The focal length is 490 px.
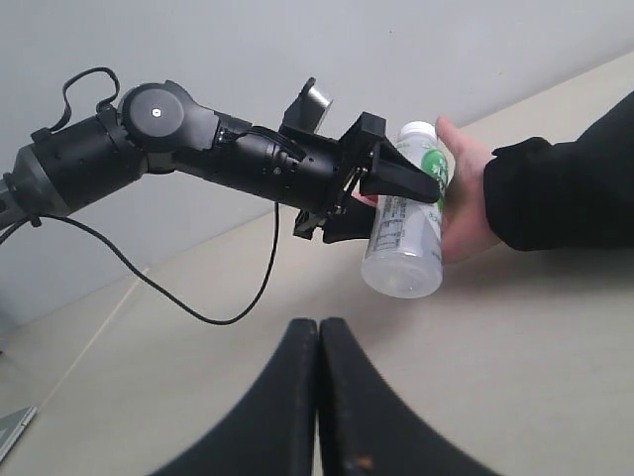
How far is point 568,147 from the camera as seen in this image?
1.152 ft

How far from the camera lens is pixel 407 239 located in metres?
0.362

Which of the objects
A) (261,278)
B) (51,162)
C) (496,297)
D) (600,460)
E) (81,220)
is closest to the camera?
(600,460)

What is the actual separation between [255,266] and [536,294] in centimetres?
45.9

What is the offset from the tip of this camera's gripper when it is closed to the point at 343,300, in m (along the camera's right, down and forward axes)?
(0.032, 0.060, 0.429)

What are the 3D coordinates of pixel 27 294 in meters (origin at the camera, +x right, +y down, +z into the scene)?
(-0.767, 0.200, 1.312)

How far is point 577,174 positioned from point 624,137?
0.115 ft

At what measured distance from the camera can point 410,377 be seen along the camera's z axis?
40.7cm

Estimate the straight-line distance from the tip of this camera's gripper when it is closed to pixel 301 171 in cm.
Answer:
27.1

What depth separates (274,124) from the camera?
773 millimetres

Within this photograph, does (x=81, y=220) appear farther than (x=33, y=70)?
Yes

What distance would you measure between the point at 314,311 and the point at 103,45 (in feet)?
1.736

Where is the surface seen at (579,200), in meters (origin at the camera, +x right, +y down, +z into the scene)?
(0.179, -0.012, 0.335)

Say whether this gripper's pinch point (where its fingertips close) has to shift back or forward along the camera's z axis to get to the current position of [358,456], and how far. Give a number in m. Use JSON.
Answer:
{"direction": "back", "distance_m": 0.055}

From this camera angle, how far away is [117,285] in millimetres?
1150

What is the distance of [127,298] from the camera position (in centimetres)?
103.0

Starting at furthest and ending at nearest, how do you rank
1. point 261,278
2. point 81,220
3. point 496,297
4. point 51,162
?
point 81,220, point 261,278, point 496,297, point 51,162

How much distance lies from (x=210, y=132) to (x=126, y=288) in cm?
82.3

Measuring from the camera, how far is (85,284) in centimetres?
121.6

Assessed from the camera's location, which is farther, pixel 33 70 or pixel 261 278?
pixel 33 70

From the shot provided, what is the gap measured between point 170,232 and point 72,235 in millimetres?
254

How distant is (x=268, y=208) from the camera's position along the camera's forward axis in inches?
35.19

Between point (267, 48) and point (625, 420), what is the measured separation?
1.960ft

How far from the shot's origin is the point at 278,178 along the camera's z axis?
0.384m

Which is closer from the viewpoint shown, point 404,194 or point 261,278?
point 404,194

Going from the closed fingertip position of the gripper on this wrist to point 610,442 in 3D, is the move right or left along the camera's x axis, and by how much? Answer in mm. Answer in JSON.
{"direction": "right", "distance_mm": 170}

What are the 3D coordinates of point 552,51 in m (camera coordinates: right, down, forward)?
(0.290, -0.205, 0.603)
